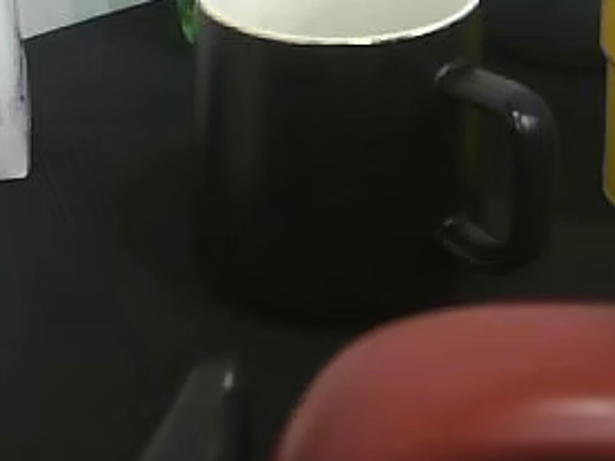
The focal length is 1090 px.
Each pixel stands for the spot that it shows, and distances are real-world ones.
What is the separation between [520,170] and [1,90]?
180 millimetres

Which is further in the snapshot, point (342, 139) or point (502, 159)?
point (502, 159)

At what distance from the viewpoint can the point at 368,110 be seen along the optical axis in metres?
0.28

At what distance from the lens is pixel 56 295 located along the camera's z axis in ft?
1.04

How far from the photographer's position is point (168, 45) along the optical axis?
47.1cm

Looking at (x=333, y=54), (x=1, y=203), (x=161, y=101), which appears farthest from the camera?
(x=161, y=101)

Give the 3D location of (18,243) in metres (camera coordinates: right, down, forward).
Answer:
(-0.090, 0.004, 0.340)

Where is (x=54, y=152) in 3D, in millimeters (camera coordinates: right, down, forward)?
(-91, -28, 389)

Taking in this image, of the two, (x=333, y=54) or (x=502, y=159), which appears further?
(x=502, y=159)

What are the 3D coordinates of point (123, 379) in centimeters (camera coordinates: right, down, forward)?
(-4.8, 3.9, 28.6)

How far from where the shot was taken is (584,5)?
43.9 centimetres

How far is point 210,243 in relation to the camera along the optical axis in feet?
1.04

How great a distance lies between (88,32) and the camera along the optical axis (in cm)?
48.5

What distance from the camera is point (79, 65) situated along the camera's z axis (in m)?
0.46

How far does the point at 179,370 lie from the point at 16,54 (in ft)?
0.46

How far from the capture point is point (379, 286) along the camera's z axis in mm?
302

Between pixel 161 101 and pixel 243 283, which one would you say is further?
pixel 161 101

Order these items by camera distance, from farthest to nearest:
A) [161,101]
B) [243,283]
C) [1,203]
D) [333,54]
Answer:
1. [161,101]
2. [1,203]
3. [243,283]
4. [333,54]

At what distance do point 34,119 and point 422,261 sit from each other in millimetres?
181

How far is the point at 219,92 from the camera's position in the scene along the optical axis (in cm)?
29.5

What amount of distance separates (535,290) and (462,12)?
0.09 m

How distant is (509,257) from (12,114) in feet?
0.58

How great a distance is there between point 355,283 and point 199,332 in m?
0.04
